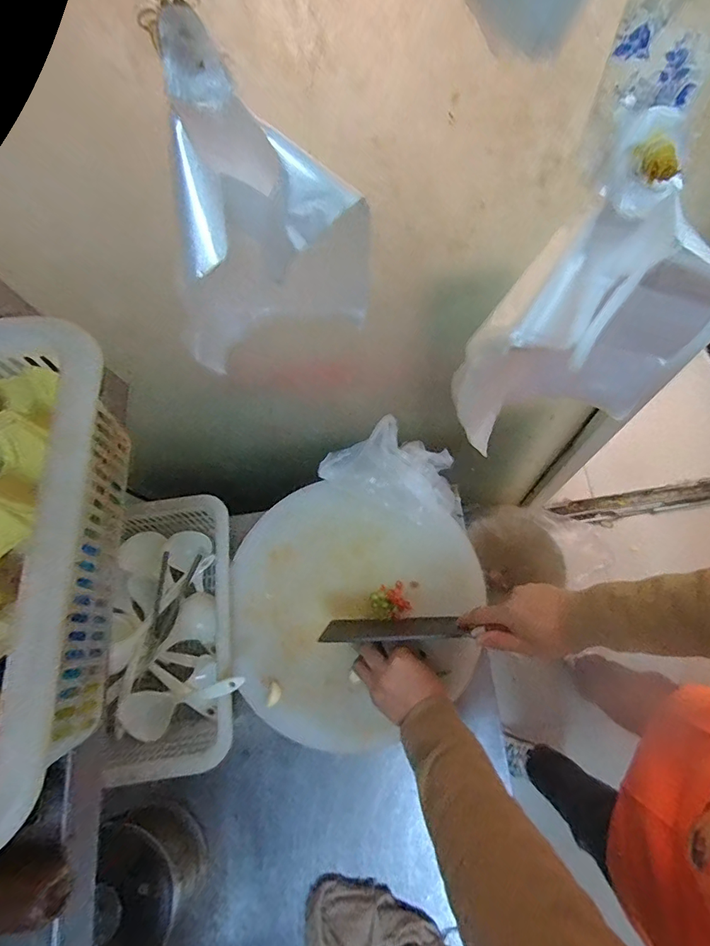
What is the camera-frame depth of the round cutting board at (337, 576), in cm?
62.7
